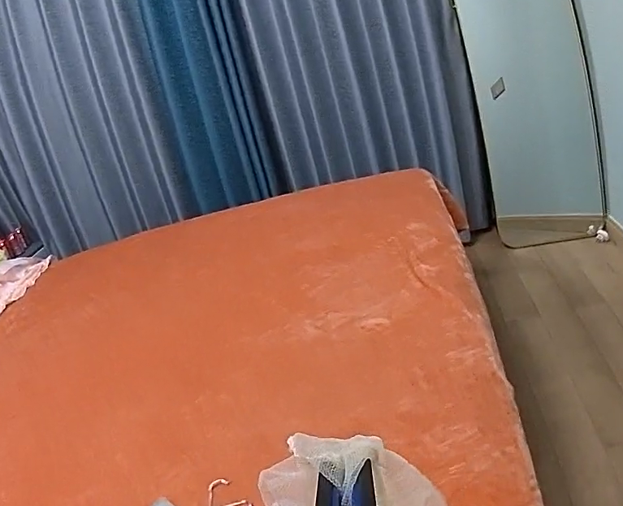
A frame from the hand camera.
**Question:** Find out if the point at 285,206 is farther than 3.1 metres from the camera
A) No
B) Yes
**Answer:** A

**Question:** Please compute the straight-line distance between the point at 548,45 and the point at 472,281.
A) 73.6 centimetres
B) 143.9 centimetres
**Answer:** B

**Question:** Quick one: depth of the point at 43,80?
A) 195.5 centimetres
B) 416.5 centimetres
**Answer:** A

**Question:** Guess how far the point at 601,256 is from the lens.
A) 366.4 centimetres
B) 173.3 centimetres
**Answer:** B

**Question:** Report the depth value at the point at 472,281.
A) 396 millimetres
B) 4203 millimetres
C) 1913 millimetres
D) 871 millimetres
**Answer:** D

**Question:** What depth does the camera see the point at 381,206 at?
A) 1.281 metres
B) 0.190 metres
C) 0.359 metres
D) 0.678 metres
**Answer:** A

